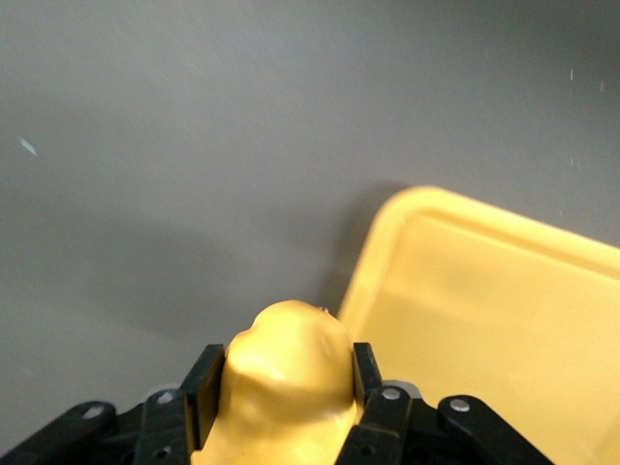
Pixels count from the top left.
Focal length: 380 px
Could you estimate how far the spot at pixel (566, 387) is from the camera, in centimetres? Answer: Its depth is about 31.7 centimetres.
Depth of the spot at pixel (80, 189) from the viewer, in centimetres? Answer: It's 29.0 centimetres away.
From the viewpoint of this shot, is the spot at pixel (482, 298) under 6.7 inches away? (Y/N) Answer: N
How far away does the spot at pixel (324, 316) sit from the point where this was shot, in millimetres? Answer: The depth is 154 millimetres.
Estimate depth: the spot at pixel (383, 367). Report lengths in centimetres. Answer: Around 31.3 centimetres.
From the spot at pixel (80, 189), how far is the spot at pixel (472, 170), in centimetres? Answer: It's about 29.9 centimetres.
